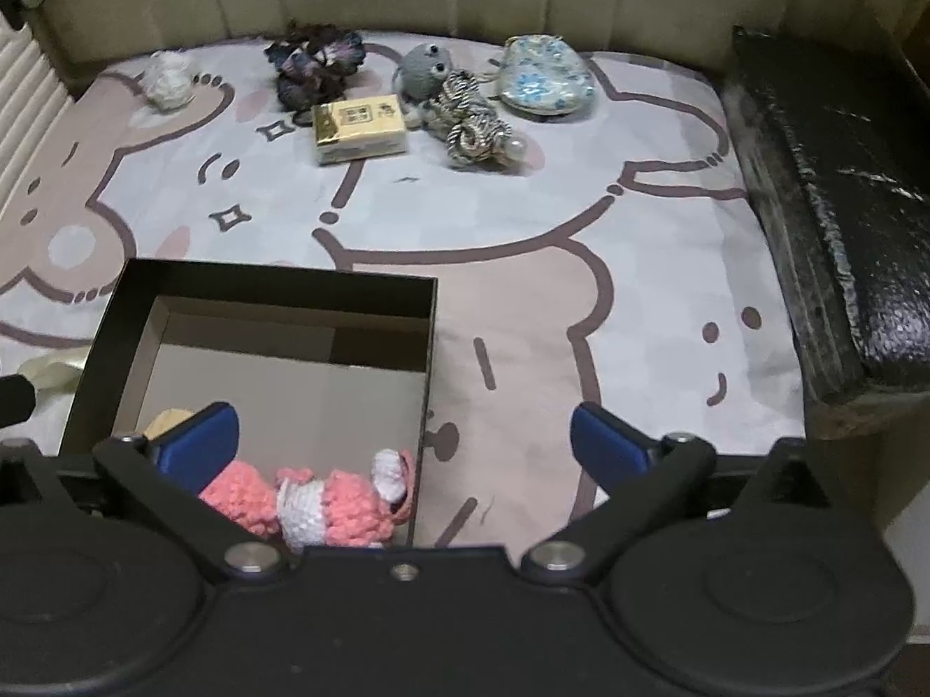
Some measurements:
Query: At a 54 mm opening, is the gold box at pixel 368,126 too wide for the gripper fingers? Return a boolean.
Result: true
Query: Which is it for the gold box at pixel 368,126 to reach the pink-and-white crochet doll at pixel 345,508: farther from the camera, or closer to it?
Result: closer
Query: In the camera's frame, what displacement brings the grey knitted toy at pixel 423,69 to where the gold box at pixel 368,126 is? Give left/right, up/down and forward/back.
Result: 43 mm left, 57 mm down, 19 mm back
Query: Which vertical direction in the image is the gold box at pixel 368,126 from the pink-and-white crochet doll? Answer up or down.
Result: up
